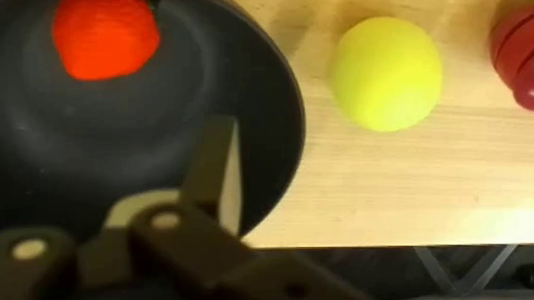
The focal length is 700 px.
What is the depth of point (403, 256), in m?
1.83
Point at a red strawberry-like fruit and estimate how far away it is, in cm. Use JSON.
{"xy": [107, 35], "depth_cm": 30.3}
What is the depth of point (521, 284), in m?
2.02
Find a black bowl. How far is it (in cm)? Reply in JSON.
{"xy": [31, 143], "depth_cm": 36.2}
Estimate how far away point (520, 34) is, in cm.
37.8
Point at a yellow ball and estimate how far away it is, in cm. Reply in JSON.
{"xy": [388, 59], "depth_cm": 34.1}
